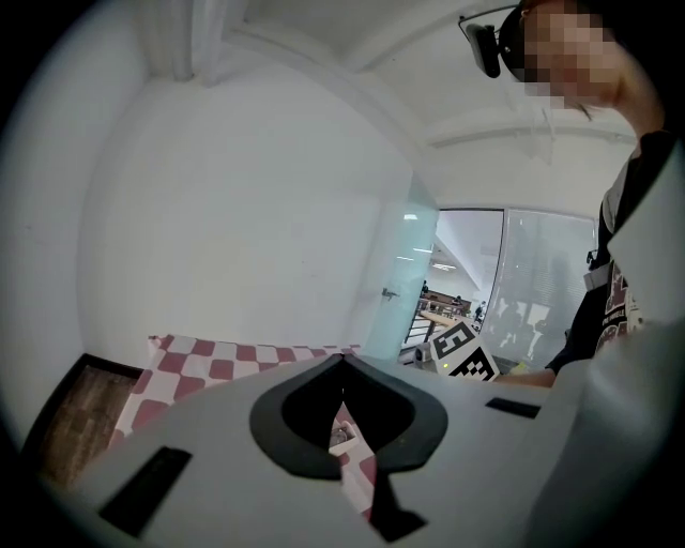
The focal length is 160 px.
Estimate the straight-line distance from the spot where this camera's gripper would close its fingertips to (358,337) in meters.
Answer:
1.596

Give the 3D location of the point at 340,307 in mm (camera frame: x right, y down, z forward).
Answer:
(-6, 285, 1404)

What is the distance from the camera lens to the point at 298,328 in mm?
1215

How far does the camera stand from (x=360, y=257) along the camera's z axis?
4.634 ft

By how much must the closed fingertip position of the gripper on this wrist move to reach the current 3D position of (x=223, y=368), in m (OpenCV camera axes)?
(-0.337, 0.207, 0.244)

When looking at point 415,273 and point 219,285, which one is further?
point 415,273

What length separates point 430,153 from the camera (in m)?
2.066

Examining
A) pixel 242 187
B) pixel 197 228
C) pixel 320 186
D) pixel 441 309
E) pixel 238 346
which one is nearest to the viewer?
pixel 238 346

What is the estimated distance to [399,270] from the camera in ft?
5.598

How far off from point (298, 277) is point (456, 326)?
41.50 inches

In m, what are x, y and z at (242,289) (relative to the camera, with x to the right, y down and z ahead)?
(-0.631, 0.091, 0.937)

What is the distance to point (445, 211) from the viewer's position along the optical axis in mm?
2065

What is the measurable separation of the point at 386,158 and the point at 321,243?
1107 millimetres

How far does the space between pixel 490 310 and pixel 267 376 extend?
2152 mm

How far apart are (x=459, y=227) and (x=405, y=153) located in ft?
4.915

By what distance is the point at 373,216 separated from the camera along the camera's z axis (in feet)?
4.596

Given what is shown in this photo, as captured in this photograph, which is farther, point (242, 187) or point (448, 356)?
point (242, 187)

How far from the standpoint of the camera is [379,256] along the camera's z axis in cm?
152.9

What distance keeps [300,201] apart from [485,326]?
2187 mm

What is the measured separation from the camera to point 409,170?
1568mm

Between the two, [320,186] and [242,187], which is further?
[320,186]

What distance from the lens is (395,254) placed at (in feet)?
5.425

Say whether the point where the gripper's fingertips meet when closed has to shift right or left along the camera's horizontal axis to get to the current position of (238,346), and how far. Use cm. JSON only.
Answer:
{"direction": "left", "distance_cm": 36.5}

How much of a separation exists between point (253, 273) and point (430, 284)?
3649 millimetres

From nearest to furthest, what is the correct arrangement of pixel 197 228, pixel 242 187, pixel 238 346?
pixel 238 346
pixel 197 228
pixel 242 187

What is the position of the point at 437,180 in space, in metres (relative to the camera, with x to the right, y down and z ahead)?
(1.417, -1.412, 1.997)

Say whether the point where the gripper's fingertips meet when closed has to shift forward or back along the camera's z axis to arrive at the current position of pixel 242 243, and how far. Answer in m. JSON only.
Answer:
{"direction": "forward", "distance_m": 0.777}
